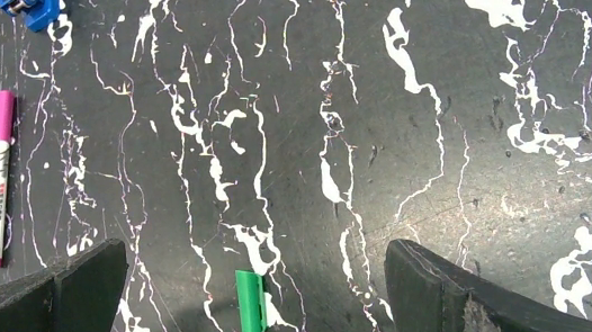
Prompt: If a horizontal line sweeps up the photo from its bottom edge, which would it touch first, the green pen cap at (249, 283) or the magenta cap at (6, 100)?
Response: the green pen cap

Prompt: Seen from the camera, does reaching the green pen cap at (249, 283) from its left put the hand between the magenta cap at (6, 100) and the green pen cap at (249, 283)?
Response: yes

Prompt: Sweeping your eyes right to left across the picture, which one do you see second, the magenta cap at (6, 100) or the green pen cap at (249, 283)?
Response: the magenta cap

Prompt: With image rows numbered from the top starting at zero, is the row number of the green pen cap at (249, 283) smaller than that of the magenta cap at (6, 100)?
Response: no

